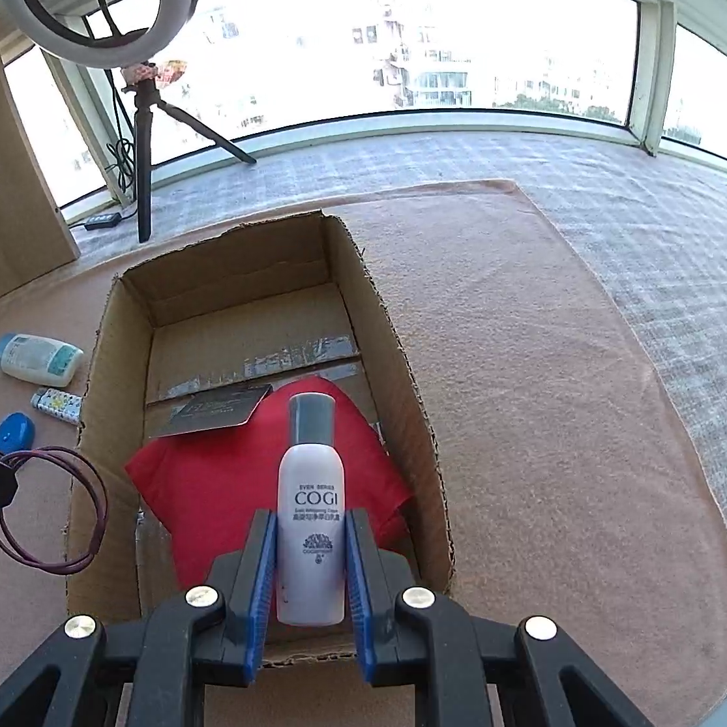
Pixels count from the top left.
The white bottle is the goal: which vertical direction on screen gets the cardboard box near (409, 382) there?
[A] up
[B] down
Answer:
[B] down
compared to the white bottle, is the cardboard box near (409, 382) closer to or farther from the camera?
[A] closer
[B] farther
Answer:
[B] farther
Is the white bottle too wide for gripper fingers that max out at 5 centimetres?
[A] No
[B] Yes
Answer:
[A] No
